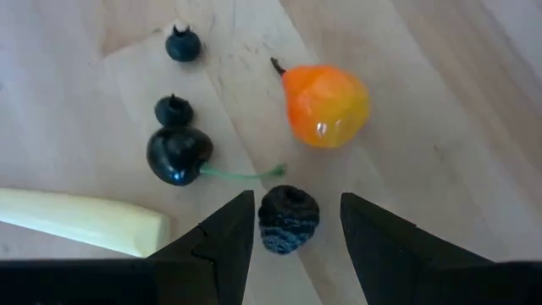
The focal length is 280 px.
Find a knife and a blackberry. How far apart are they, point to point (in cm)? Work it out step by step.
Knife: pixel (80, 219), depth: about 11.3 cm
Blackberry: pixel (288, 219), depth: about 10.0 cm
Offset across the image: about 8.6 cm
Depth offset = 11.3 - 10.0 = 1.3 cm
Distance = sqrt(offset across the image^2 + depth offset^2) = sqrt(8.6^2 + 1.3^2) = 8.7 cm
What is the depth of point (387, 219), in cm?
8.0
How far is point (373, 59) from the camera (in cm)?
12.1
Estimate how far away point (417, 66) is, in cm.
11.9
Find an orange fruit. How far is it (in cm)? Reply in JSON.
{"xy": [326, 105], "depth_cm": 9.5}
